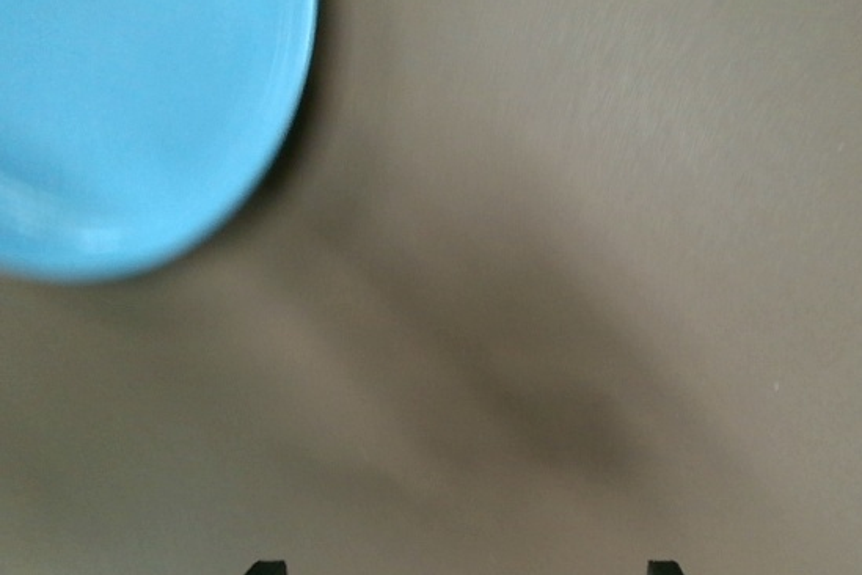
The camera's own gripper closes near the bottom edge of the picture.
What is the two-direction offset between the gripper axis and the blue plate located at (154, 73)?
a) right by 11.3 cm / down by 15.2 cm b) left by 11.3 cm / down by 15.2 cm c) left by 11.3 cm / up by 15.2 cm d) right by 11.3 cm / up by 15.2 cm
c) left by 11.3 cm / up by 15.2 cm
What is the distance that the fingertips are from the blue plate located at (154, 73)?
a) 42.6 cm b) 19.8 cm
b) 19.8 cm
